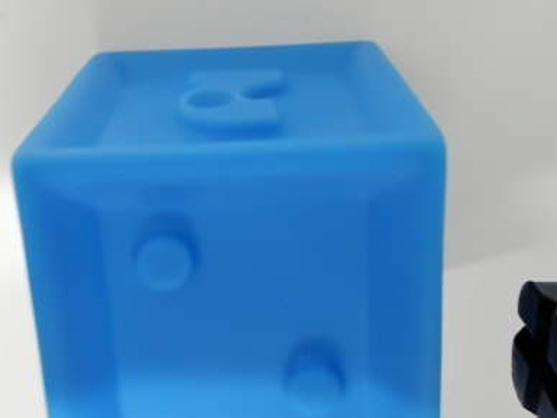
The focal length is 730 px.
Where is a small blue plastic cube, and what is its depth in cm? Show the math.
Pixel: (232, 206)
Opposite edges: (26, 245), (441, 245)
Span in pixels = 441 - 26 = 415 px
Real span ≈ 5.3 cm
Distance = focal length × real span / span in pixels = 730 × 5.3 / 415 = 9.3 cm
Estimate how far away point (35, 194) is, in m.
0.091
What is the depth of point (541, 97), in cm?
14.0
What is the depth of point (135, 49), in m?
0.138
